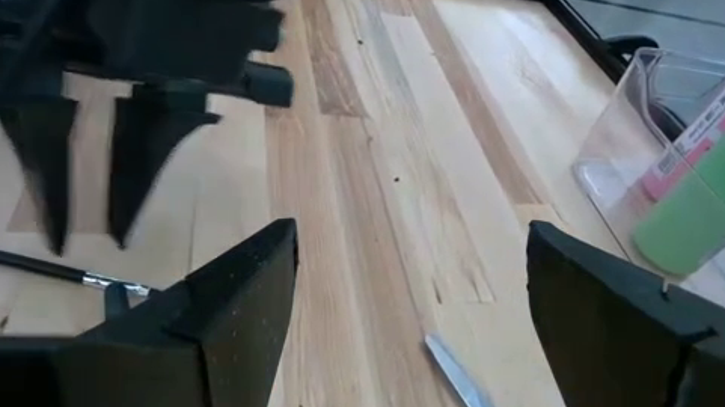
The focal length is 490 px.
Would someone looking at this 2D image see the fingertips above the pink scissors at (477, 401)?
yes
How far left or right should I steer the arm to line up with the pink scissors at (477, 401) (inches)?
1.8 in to the right
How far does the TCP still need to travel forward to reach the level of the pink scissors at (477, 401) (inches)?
3.5 in
